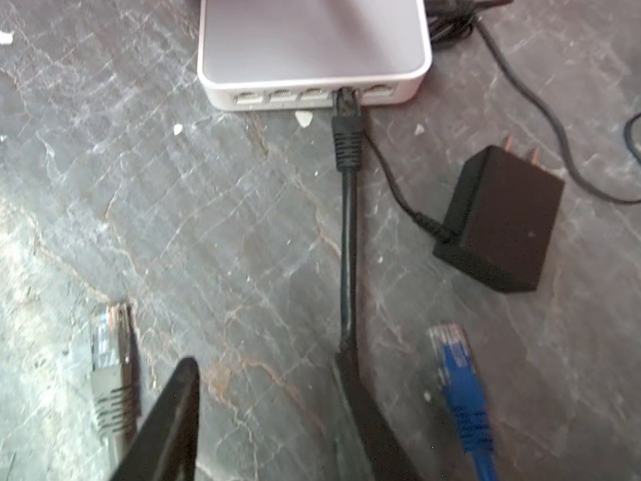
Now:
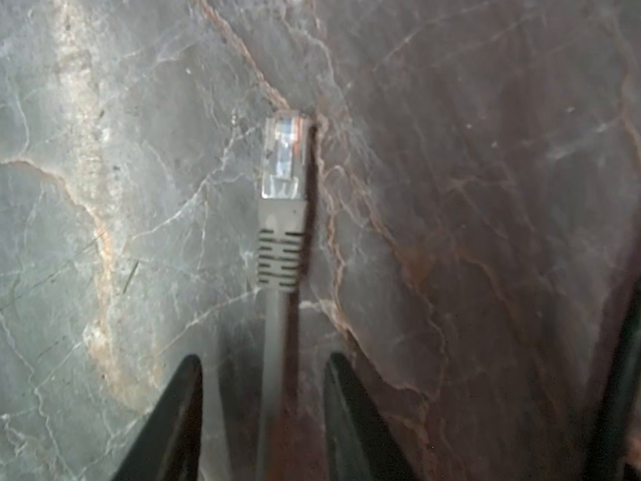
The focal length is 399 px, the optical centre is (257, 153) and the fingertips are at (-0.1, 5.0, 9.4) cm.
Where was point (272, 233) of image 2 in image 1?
[103, 394]
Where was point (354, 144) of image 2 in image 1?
[157, 310]
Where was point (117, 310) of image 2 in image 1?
out of view
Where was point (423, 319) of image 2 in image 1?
[232, 420]
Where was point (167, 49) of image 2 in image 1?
[20, 287]
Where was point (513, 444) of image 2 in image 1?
out of view
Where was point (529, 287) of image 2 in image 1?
[297, 369]
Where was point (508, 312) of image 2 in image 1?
[288, 393]
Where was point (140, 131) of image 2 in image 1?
[7, 351]
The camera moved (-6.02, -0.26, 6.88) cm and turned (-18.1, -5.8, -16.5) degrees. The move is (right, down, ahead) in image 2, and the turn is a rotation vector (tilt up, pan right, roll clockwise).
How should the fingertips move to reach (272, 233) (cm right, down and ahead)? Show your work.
In image 1: (103, 394)
Lens distortion: small
With the camera's turn undone = (103, 394) rotated by (18.1, 5.8, 16.5) degrees = (125, 203)
Shift in x = 125 - 272 = -147 px
Pixels from centre = 125 - 257 = -132 px
Depth = (focal length × move right - pixels from centre × move ahead) / shift = (399 × (-6.02) - (-132) × 6.88) / (-147) = (-2401.98 - (-908.16)) / (-147) = -1493.82 / (-147) = 10.2 cm
Right of the camera = (x - centre x) × depth / focal length = (272 - 257) × 10.2 / 399 = 0.4 cm
Down from the camera = (y - centre y) × depth / focal length = (233 - 153) × 10.2 / 399 = 2.0 cm
Offset = (right, down, depth) - fingertips = (0.4, 2.0, 10.2) - (-0.1, 5.0, 9.4) = (0.5, -3.0, 0.8) cm
Between the fingers? no
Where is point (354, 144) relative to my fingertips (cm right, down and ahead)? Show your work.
In image 1: (157, 310)
Lens distortion: small
With the camera's turn undone = (157, 310) rotated by (18.1, 5.8, 16.5) degrees = (184, 150)
Shift in x = 184 - 354 = -170 px
Pixels from centre = 184 - 257 = -73 px
Depth = (focal length × move right - pixels from centre × move ahead) / shift = (399 × (-6.02) - (-73) × 6.88) / (-170) = (-2401.98 - (-502.24)) / (-170) = -1899.74 / (-170) = 11.2 cm
Right of the camera = (x - centre x) × depth / focal length = (354 - 257) × 11.2 / 399 = 2.7 cm
Down from the camera = (y - centre y) × depth / focal length = (144 - 153) × 11.2 / 399 = -0.3 cm
Offset = (right, down, depth) - fingertips = (2.7, -0.3, 11.2) - (-0.1, 5.0, 9.4) = (2.8, -5.3, 1.8) cm
Between the fingers? no
